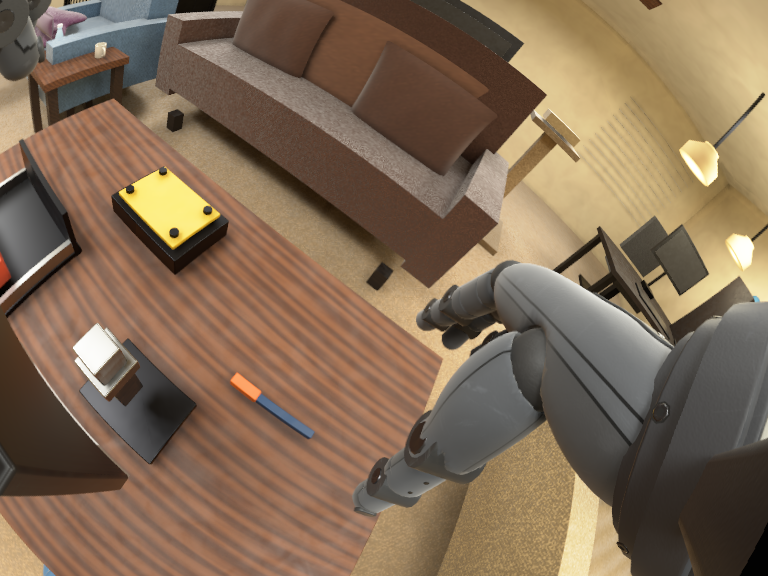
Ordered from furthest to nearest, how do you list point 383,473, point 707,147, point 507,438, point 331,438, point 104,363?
1. point 707,147
2. point 331,438
3. point 104,363
4. point 383,473
5. point 507,438

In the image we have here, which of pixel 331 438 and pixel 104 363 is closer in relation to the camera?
pixel 104 363

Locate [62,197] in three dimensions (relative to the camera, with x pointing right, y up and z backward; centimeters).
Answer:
(-61.4, 17.3, -36.9)

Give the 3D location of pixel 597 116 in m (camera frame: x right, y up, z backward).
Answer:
(3.065, 2.462, -3.397)

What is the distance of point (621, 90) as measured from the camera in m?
2.987

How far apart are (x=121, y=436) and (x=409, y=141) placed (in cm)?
154.7

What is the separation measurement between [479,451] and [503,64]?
199.7 centimetres

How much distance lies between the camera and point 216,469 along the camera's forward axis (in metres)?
0.331

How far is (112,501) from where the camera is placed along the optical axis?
0.749 feet

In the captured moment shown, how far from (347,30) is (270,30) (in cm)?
44.3

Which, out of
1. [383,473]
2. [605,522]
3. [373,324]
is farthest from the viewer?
[605,522]

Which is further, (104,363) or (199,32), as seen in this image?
(199,32)

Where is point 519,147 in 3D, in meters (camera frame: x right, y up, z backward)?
(2.056, 2.131, -4.221)

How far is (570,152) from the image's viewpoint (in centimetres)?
189.0

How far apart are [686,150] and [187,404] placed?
295.3 cm

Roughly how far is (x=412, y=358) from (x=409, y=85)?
1.274m

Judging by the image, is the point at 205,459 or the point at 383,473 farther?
the point at 205,459

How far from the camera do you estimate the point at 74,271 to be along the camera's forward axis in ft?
1.114

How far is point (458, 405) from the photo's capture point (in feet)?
0.285

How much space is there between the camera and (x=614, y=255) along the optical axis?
2247 mm

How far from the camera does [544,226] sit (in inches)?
151.77

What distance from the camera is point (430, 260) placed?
145.3cm

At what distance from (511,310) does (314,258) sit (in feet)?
5.240
